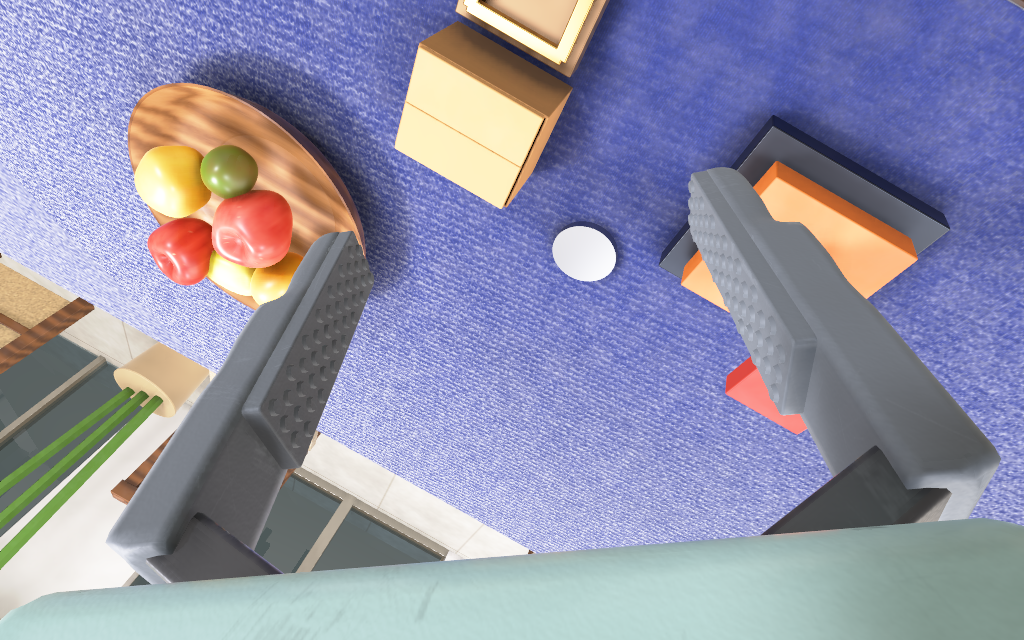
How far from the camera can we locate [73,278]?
139.3 cm

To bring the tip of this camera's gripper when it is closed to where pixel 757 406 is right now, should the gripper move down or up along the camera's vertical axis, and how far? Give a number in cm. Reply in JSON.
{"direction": "down", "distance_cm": 10.3}

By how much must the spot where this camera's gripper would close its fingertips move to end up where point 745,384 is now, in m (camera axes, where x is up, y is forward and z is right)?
(-0.081, 0.358, 0.211)

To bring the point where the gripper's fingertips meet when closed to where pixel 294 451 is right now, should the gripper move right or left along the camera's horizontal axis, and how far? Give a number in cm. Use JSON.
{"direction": "left", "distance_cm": 4.0}

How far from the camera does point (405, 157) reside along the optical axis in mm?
797

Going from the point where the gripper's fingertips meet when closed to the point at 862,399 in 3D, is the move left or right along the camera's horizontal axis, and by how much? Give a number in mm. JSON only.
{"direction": "right", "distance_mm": 40}

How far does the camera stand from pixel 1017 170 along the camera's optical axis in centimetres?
54.8

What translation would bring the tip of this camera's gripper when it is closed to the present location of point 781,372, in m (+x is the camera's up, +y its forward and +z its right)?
(-0.030, -0.051, 0.039)

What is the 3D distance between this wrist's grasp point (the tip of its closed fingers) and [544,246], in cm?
68.6

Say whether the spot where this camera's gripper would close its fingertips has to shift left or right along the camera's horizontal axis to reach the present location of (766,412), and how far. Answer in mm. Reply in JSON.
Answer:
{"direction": "right", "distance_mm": 236}

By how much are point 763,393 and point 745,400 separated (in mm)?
19

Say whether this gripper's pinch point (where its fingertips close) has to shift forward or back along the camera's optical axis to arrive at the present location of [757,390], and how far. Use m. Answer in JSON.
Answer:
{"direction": "forward", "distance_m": 0.357}

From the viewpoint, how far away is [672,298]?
2.597ft

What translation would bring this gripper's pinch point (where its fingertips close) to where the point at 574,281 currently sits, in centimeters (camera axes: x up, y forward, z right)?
(3.8, 70.1, 9.5)

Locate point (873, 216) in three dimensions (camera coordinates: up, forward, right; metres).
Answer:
(0.113, 0.589, 0.395)

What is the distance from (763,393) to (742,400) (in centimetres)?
2.1

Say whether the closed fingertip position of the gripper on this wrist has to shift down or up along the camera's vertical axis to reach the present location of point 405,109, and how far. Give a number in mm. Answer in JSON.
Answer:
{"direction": "up", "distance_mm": 221}

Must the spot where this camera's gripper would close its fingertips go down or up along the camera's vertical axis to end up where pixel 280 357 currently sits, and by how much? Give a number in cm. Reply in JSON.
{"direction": "down", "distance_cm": 2.9}

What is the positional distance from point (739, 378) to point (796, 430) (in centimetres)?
7.6

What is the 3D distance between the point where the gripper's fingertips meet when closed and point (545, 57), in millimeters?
536
